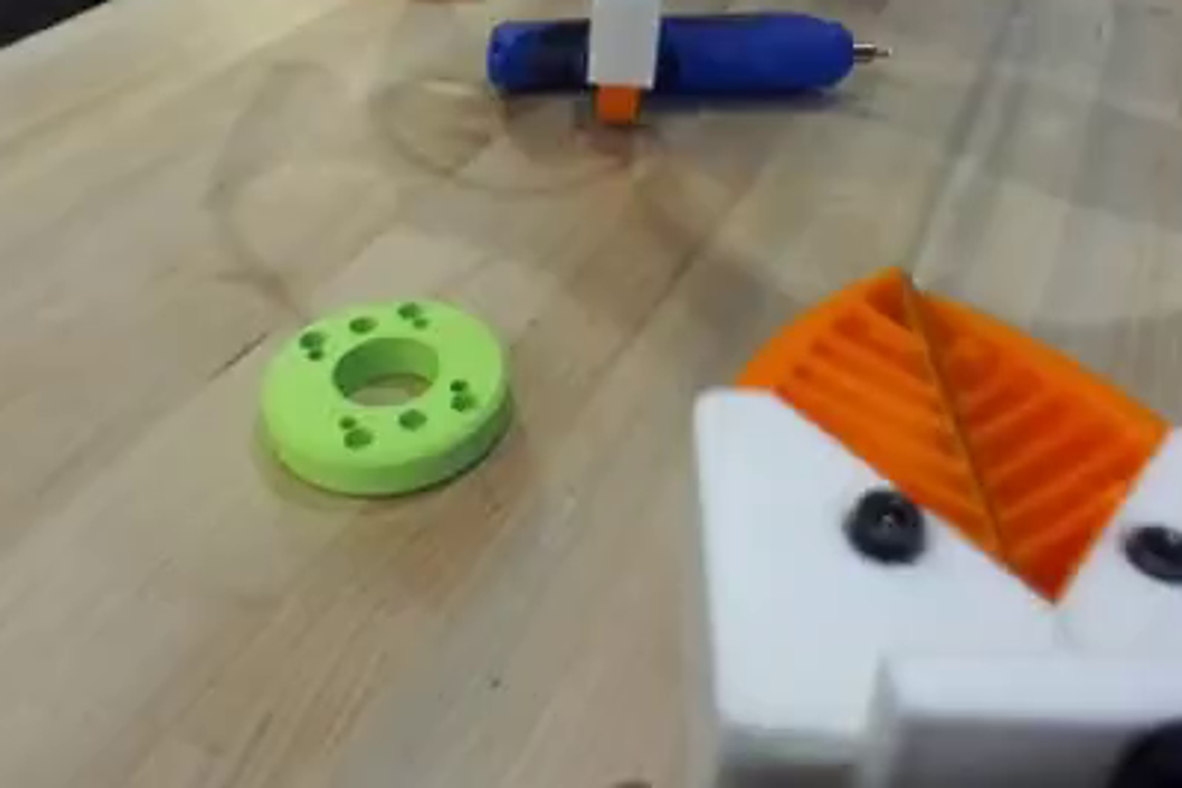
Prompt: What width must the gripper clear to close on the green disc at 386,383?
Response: About 8.5 centimeters across.

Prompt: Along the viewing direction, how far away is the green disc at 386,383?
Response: Somewhere near 41.1 centimeters.

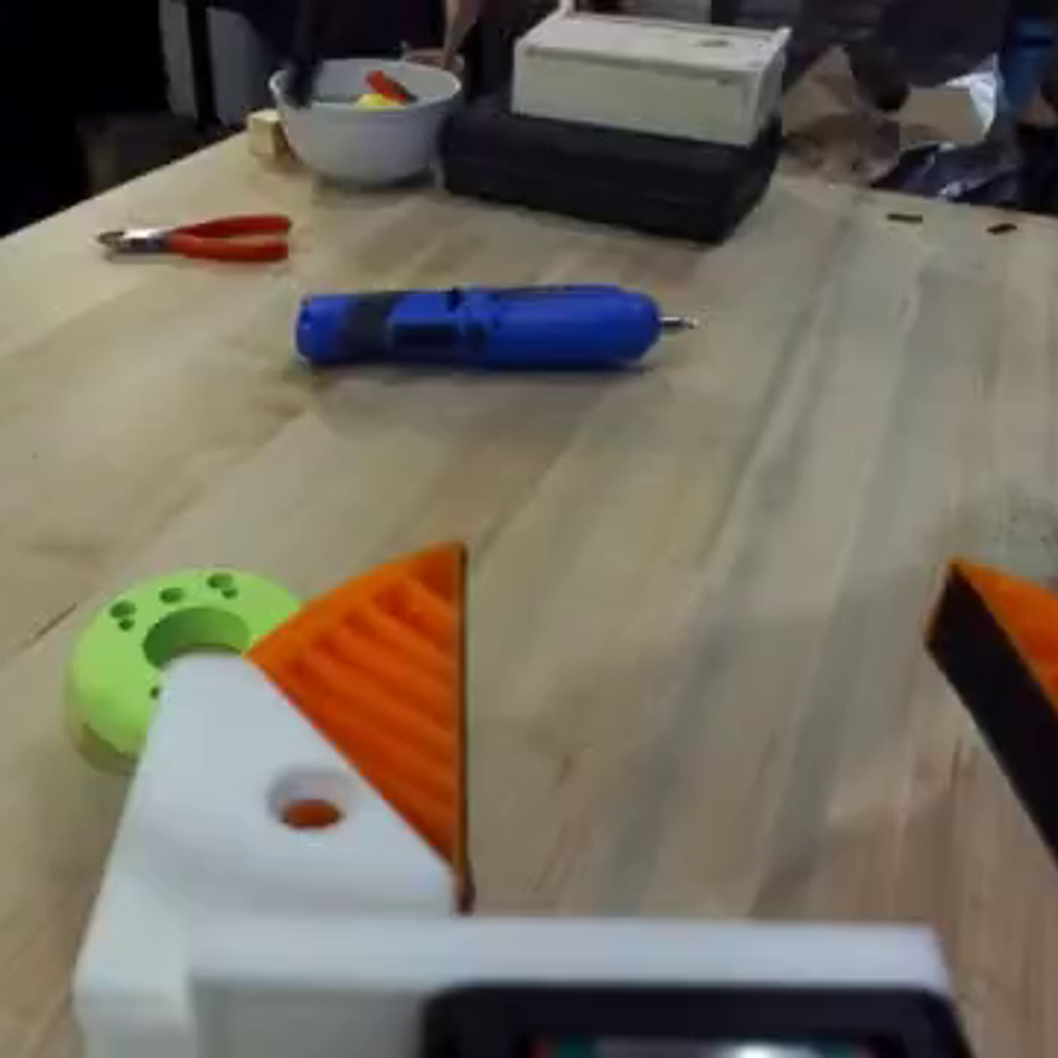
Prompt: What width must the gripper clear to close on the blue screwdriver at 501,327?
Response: About 4.4 centimeters across.

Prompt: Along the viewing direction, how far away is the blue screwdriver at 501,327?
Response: Somewhere near 58.9 centimeters.

